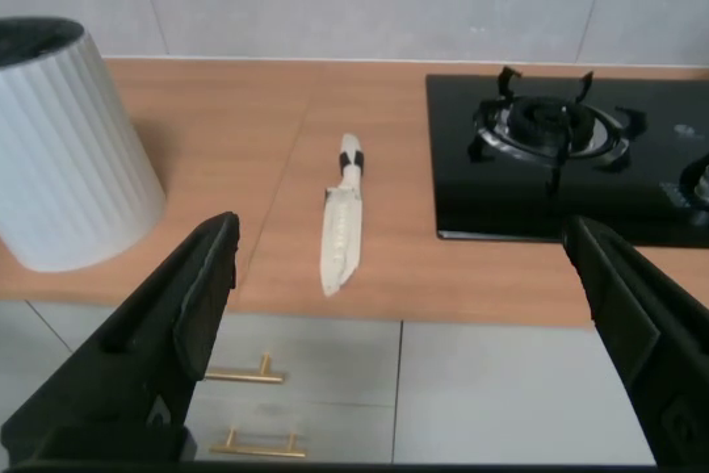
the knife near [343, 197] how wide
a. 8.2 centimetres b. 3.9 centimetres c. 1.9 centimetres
b
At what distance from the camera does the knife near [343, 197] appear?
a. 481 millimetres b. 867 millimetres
a
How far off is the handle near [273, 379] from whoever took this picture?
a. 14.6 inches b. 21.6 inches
b
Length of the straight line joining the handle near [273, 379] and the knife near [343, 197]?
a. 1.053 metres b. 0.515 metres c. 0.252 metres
c
